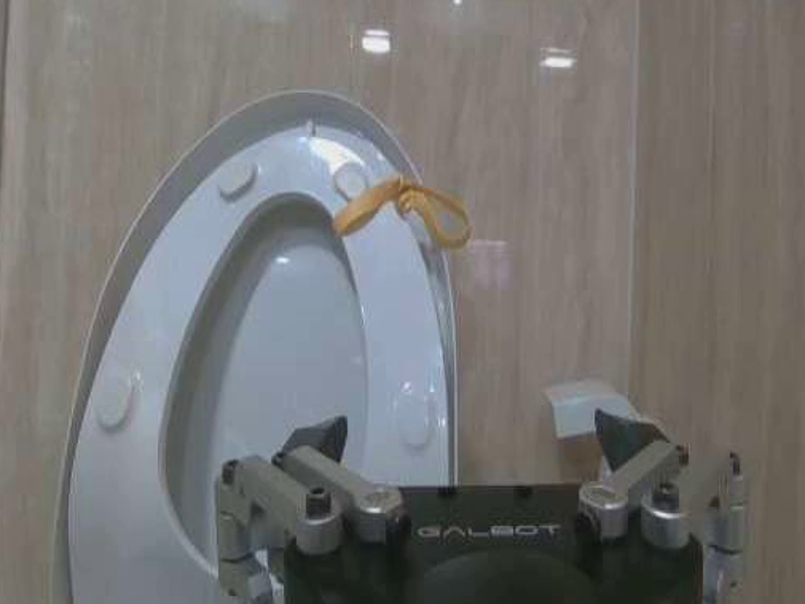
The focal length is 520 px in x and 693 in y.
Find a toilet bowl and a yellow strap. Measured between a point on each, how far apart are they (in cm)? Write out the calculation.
Toilet bowl: at (249, 324), depth ~ 57.9 cm
Yellow strap: at (412, 196), depth ~ 55.0 cm
Difference across the image ~ 21.3 cm
Depth difference = 57.9 - 55.0 = 2.9 cm
Straight-line distance = sqrt(difference across the image**2 + depth difference**2) = sqrt(21.3**2 + 2.9**2) = 21.5 cm
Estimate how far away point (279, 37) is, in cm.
72.9
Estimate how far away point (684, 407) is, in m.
0.529
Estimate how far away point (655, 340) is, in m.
0.610
